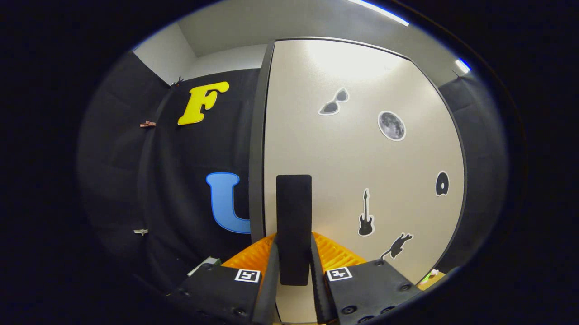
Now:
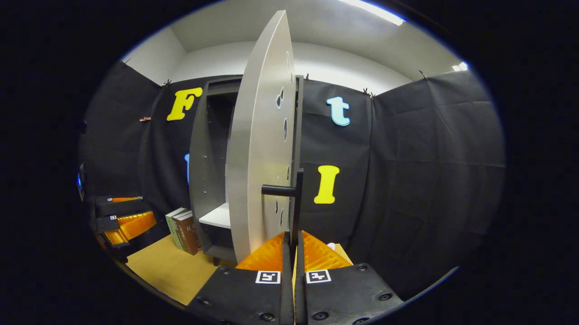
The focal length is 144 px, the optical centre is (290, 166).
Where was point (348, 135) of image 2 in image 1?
hidden
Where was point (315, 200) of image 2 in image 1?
hidden
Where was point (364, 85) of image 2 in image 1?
hidden
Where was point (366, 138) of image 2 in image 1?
hidden
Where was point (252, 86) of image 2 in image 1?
moved
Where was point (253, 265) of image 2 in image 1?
on the gripper
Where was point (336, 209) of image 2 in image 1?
hidden
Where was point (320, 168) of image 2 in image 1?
hidden
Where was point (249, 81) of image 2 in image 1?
moved
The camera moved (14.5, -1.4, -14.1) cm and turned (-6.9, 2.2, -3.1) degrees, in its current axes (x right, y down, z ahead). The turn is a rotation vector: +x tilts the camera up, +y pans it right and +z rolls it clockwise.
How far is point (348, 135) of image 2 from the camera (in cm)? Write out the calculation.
Match in image 1: hidden, so can't triangulate
Depth by eye: about 80.8 cm
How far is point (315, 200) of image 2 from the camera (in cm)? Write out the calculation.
Match in image 1: hidden, so can't triangulate
Depth by eye: about 80.1 cm
